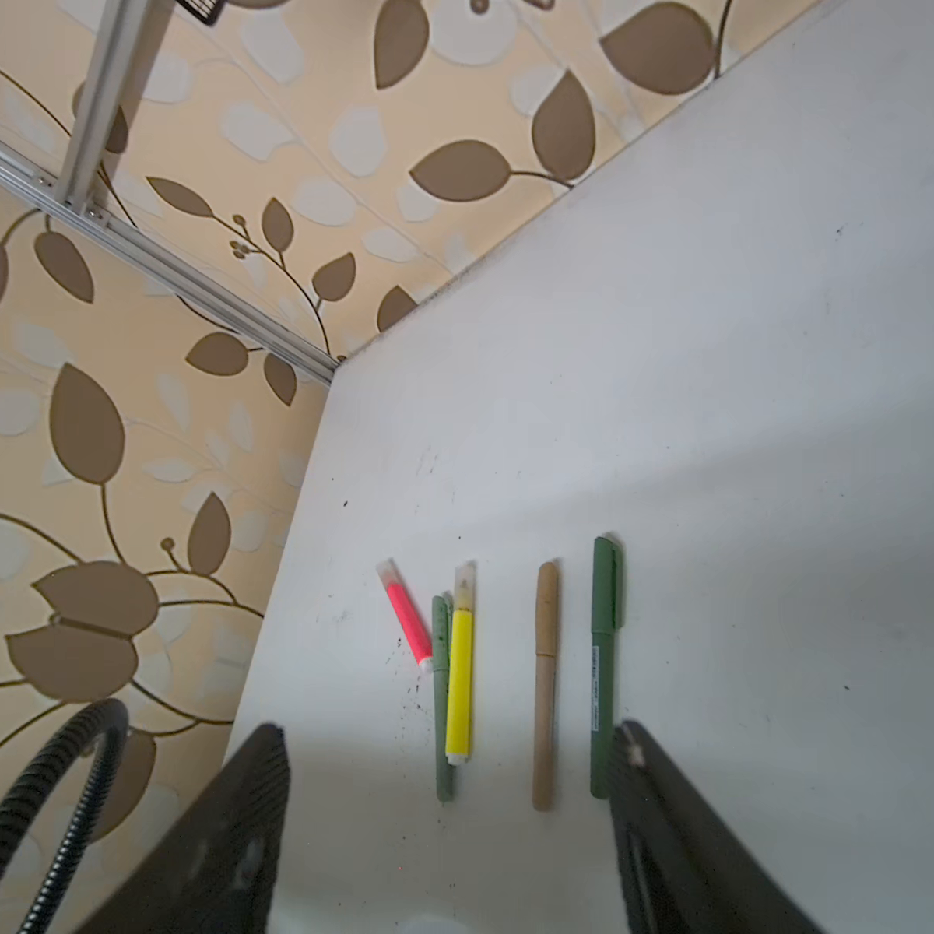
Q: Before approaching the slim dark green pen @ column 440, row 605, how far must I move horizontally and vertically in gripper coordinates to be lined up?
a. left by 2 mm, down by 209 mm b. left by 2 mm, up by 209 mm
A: a
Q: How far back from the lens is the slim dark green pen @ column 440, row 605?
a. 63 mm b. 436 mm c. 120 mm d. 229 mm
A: b
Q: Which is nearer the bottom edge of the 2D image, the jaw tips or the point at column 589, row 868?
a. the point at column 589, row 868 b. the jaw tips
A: a
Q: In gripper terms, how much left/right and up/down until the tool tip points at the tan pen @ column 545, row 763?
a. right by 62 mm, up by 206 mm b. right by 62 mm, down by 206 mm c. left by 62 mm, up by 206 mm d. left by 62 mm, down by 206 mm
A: b
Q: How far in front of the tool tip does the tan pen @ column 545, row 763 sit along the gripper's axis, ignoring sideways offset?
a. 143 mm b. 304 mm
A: a
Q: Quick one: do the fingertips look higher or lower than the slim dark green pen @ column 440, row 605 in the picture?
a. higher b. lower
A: b
